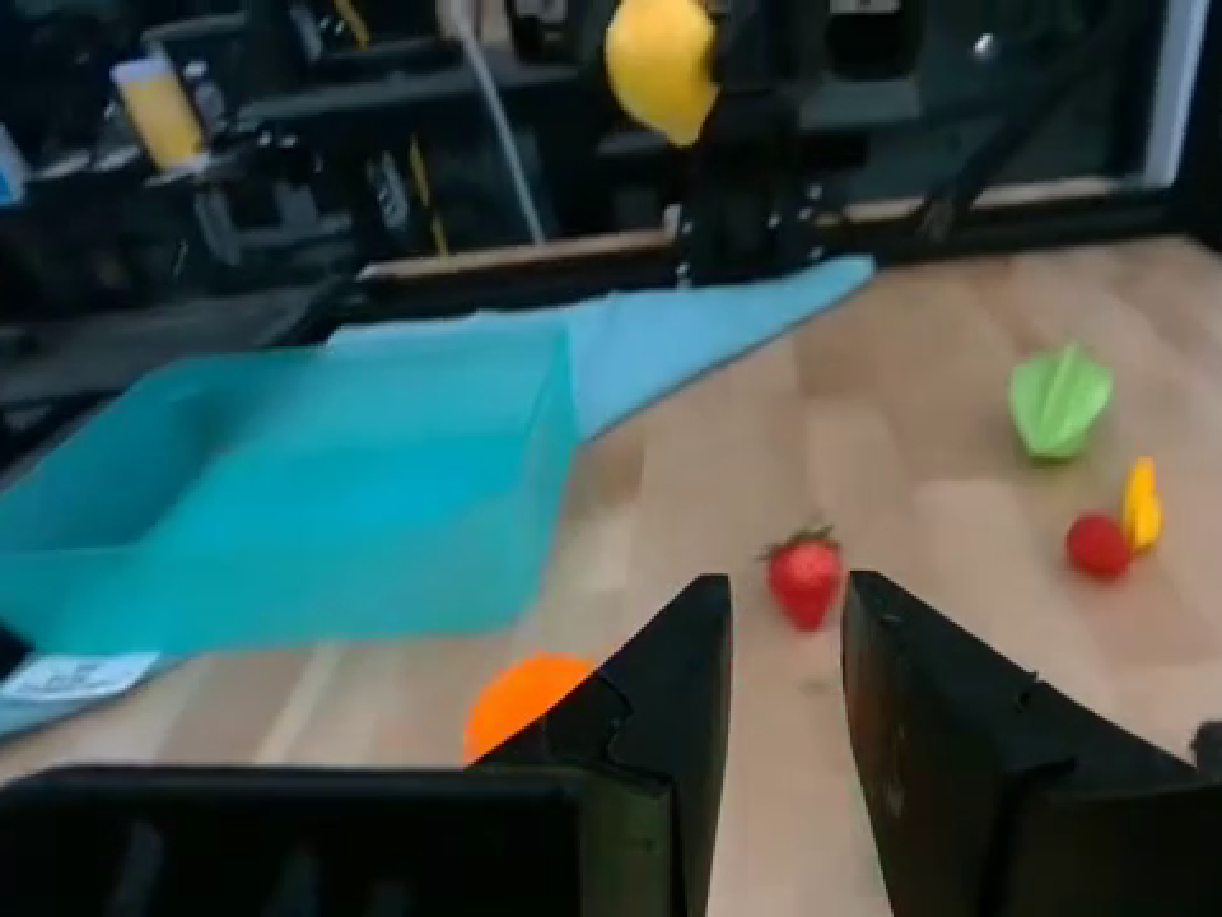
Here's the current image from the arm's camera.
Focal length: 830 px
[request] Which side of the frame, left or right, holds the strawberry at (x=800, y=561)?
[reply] right
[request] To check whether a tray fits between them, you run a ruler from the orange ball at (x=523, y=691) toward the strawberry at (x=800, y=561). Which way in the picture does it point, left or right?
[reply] right
